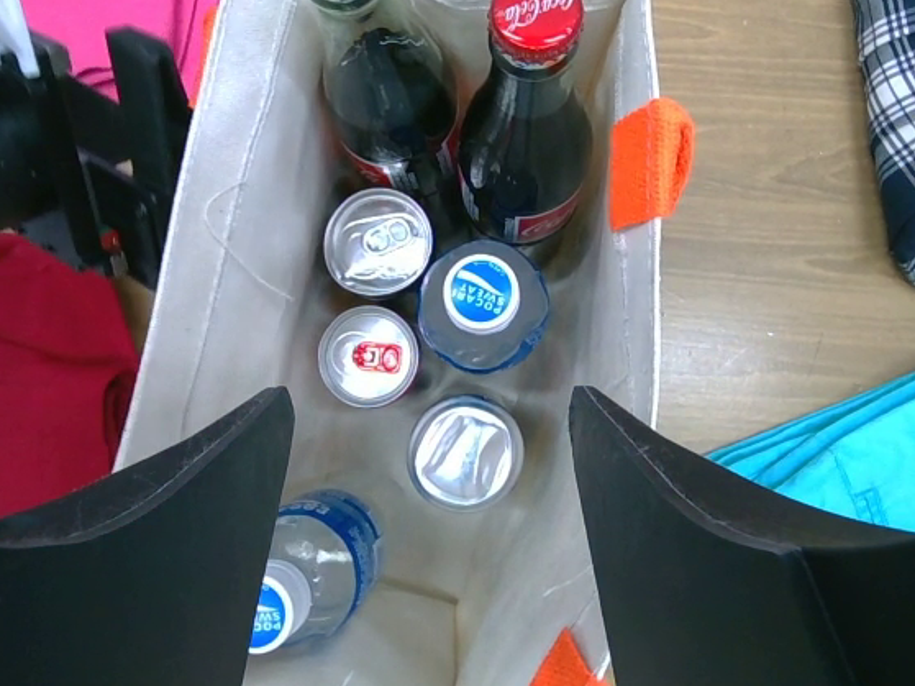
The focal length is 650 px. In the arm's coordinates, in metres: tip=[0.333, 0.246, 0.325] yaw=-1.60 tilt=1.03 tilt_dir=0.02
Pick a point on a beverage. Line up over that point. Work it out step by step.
Beverage: pixel (484, 294)
Spot straight below the gripper: (470, 410)
Gap right in the picture ≈ 0.010 m
Gap up in the picture ≈ 0.043 m
Picture right, in the arm's axes = (cos(yaw), sin(yaw)) = (cos(-1.60), sin(-1.60)) = (-0.029, -1.000)
Picture up, in the arm's axes = (-sin(yaw), cos(yaw)) = (1.000, -0.029)
Move = gap right · picture right + gap up · picture up = 0.010 · (-0.029, -1.000) + 0.043 · (1.000, -0.029) = (0.043, -0.011) m
New position = tip + move = (0.333, 0.246) + (0.043, -0.011) = (0.376, 0.235) m
Distance to move = √(0.043² + (-0.011)²) = 0.044 m
Lined up to begin with (within 0.02 m)? 0.044 ≥ 0.02, so no
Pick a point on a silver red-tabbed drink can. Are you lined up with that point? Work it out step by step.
Silver red-tabbed drink can: pixel (368, 348)
Spot straight below the gripper: (470, 410)
Gap right in the picture ≈ -0.052 m
Gap up in the picture ≈ 0.031 m
Picture right, in the arm's axes = (cos(yaw), sin(yaw)) = (cos(-1.60), sin(-1.60)) = (-0.029, -1.000)
Picture up, in the arm's axes = (-sin(yaw), cos(yaw)) = (1.000, -0.029)
Move = gap right · picture right + gap up · picture up = -0.052 · (-0.029, -1.000) + 0.031 · (1.000, -0.029) = (0.033, 0.051) m
New position = tip + move = (0.333, 0.246) + (0.033, 0.051) = (0.366, 0.297) m
Distance to move = √(0.033² + 0.051²) = 0.061 m
Lined up (within 0.02 m)? 0.061 ≥ 0.02, so no
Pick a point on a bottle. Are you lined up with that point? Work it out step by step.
Bottle: pixel (527, 127)
Spot straight below the gripper: (470, 410)
Gap right in the picture ≈ 0.028 m
Gap up in the picture ≈ 0.099 m
Picture right, in the arm's axes = (cos(yaw), sin(yaw)) = (cos(-1.60), sin(-1.60)) = (-0.029, -1.000)
Picture up, in the arm's axes = (-sin(yaw), cos(yaw)) = (1.000, -0.029)
Move = gap right · picture right + gap up · picture up = 0.028 · (-0.029, -1.000) + 0.099 · (1.000, -0.029) = (0.098, -0.031) m
New position = tip + move = (0.333, 0.246) + (0.098, -0.031) = (0.431, 0.215) m
Distance to move = √(0.098² + (-0.031)²) = 0.103 m
Lined up (within 0.02 m)? 0.103 ≥ 0.02, so no
